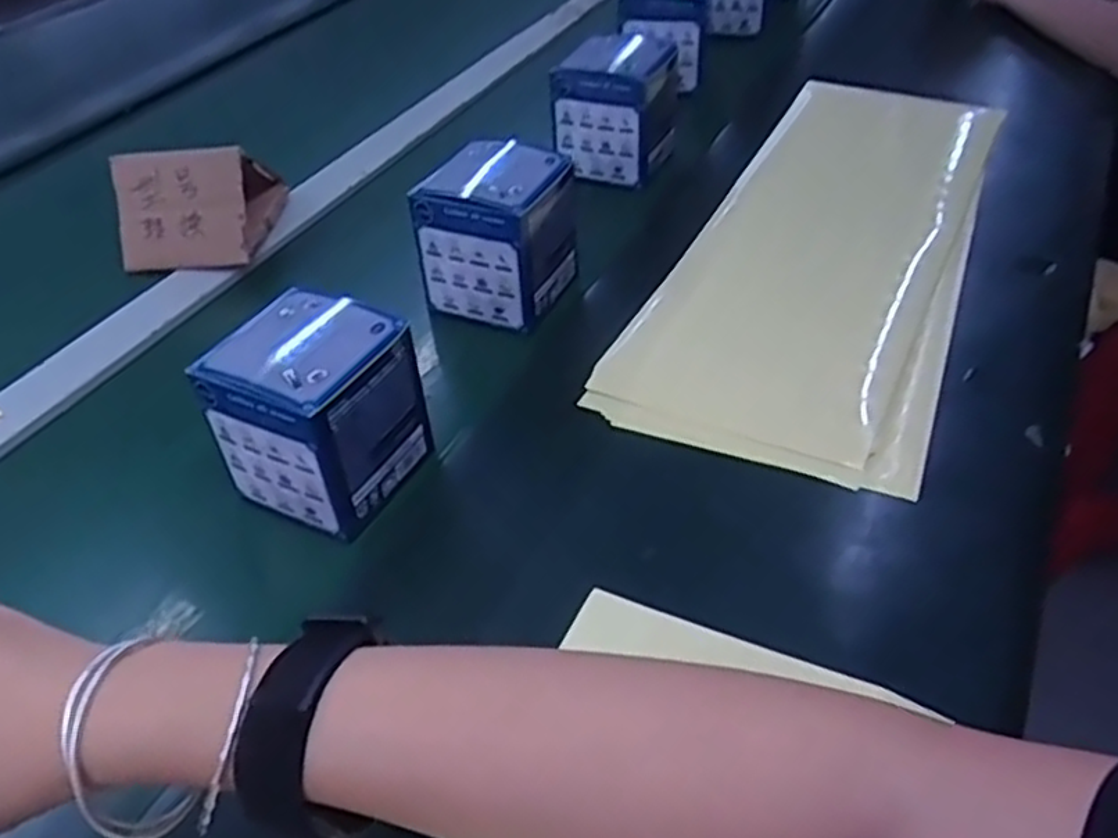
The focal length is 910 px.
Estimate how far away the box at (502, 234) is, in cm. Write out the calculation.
Edges: (510, 138), (510, 330)
Actual size ≈ 12.7 cm
Size in the image = 330 − 138 = 192 px
Distance from the camera = focal length × actual size / size in the image = 910 × 12.7 / 192 = 60.2 cm
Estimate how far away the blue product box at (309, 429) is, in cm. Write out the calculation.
Edges: (312, 292), (314, 528)
Actual size ≈ 12.5 cm
Size in the image = √((314 − 312)² + (528 − 292)²) = 236 px
Distance from the camera = focal length × actual size / size in the image = 910 × 12.5 / 236 = 48.2 cm
